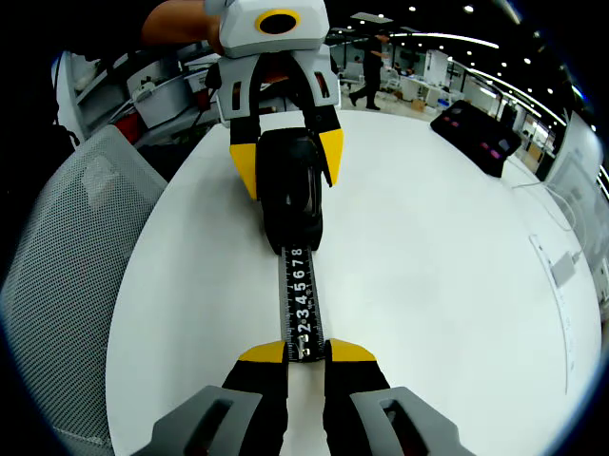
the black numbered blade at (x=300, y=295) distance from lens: 0.136 m.
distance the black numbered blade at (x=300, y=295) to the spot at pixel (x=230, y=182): 0.180 m.
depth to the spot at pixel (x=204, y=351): 0.118 m.
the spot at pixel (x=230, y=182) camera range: 0.239 m.
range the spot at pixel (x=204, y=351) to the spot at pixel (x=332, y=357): 0.099 m.
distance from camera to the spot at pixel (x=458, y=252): 0.160 m.
